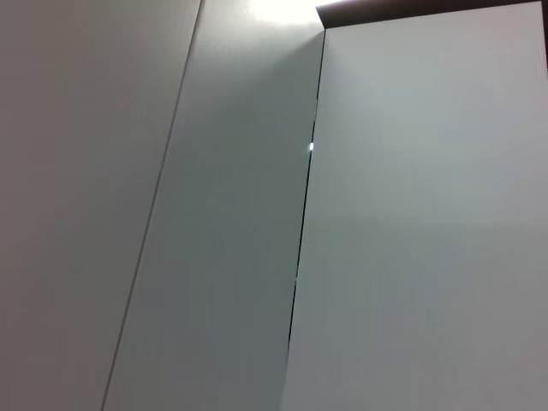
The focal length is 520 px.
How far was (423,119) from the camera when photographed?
3.051 ft

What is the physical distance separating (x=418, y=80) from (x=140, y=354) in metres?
0.713

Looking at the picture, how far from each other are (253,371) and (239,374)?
4.8 cm

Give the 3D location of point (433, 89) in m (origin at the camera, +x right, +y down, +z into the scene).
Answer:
(0.297, -0.213, 0.944)

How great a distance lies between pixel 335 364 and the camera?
0.836m

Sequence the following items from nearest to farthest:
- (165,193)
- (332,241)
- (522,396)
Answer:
(165,193) → (522,396) → (332,241)

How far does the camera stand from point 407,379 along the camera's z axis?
78.3 centimetres

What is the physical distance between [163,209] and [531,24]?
2.443 ft

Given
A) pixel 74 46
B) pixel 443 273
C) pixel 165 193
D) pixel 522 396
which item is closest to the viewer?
pixel 74 46

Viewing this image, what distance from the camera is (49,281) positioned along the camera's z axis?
41.0 centimetres

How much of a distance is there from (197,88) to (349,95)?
1.538 ft

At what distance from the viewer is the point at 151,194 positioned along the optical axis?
536 mm

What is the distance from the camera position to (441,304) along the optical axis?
801 millimetres

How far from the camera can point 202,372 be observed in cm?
62.0

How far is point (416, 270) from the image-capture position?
836mm

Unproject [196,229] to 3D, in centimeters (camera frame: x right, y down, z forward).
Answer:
(-8.5, 2.6, 61.6)

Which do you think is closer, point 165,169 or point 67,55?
point 67,55

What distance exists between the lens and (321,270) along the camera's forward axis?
90.6 cm

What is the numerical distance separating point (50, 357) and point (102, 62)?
0.256m

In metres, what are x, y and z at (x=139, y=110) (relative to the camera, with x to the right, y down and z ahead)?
(-0.128, -0.097, 0.521)

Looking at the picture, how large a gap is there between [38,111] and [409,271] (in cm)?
61.9

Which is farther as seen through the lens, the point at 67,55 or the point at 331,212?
the point at 331,212

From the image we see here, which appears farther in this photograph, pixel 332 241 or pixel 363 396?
pixel 332 241
